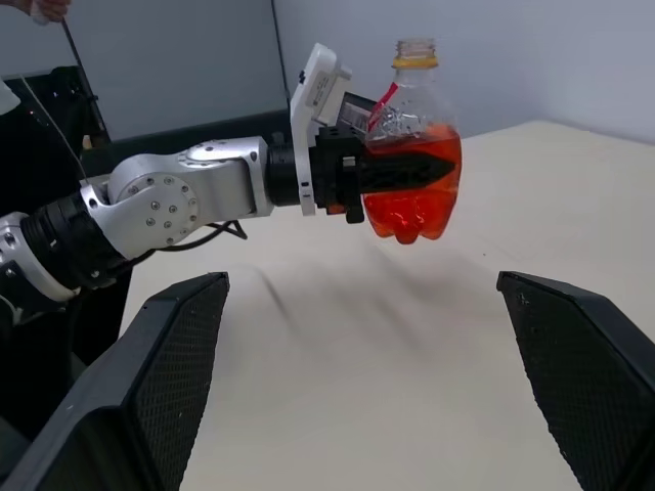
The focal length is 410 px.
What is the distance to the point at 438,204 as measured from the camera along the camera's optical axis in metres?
0.286

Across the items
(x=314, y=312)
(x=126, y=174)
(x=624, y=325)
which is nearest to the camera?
(x=624, y=325)

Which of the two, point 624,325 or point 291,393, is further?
point 291,393

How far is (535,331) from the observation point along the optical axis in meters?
0.088

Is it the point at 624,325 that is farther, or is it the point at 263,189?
the point at 263,189

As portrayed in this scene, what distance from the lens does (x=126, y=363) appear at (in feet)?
0.205

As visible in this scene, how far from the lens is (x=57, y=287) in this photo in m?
0.261

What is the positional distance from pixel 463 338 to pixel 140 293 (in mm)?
309

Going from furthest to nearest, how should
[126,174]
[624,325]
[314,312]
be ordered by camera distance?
[314,312] → [126,174] → [624,325]

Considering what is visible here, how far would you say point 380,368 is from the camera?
28.5 cm

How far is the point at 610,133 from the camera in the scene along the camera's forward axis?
0.630 m

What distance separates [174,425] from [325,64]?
21.4cm

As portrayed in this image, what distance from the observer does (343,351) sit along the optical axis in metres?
0.305

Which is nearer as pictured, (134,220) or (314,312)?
(134,220)

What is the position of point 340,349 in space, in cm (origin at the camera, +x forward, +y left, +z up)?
(30.6, -1.2, -7.9)

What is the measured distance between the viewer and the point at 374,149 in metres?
0.265

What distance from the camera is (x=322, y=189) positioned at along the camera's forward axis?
27.2cm

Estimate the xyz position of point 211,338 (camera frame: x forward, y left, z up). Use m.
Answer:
(0.089, 0.025, -0.020)

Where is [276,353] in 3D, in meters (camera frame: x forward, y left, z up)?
(0.311, 0.037, -0.083)

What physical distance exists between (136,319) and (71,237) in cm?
21.9

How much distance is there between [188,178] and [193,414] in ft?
0.661

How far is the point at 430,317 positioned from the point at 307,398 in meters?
0.120

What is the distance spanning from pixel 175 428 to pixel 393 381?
22.8 cm
